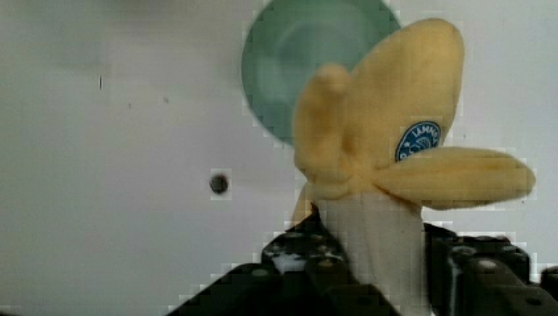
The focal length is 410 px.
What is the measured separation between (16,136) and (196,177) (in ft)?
0.545

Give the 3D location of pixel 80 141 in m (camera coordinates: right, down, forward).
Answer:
(-0.186, -0.011, 0.370)

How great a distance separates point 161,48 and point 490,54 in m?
0.320

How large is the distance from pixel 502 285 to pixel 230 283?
0.222 feet

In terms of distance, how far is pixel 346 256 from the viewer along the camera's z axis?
146 mm

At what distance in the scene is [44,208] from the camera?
361mm

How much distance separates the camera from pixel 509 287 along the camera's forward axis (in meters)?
0.097

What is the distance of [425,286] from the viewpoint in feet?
0.465

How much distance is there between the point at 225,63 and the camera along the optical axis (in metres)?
0.391

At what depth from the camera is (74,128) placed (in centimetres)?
37.2

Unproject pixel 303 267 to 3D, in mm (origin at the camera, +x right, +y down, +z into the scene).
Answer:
(5, 31, 112)

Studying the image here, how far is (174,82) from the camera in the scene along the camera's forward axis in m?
0.387

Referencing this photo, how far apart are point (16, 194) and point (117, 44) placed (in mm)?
164

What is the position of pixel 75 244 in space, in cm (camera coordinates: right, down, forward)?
(-18.3, 7.9, 35.6)

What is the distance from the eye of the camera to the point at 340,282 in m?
0.101

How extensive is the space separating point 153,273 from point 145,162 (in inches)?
3.86

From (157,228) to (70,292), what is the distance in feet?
0.290

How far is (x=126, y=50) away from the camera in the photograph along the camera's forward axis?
0.388 meters
